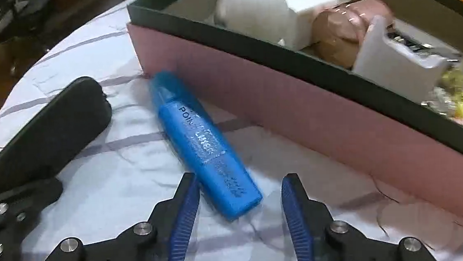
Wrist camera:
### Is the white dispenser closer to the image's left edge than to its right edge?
no

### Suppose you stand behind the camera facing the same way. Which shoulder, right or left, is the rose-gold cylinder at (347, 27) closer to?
right

